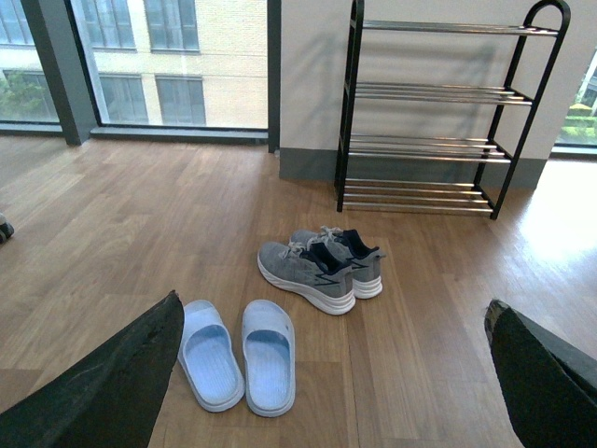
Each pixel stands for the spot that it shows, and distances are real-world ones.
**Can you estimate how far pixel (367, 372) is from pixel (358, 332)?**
The estimated distance from pixel (367, 372) to pixel (358, 332) is 3.6 inches.

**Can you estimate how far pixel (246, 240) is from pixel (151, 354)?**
The estimated distance from pixel (246, 240) to pixel (151, 354) is 37.6 inches.

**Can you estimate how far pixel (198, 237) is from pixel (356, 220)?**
The estimated distance from pixel (198, 237) to pixel (356, 220) is 18.4 inches.

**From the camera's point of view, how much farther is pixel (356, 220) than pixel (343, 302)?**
The depth of pixel (356, 220) exceeds that of pixel (343, 302) by 13.1 inches.

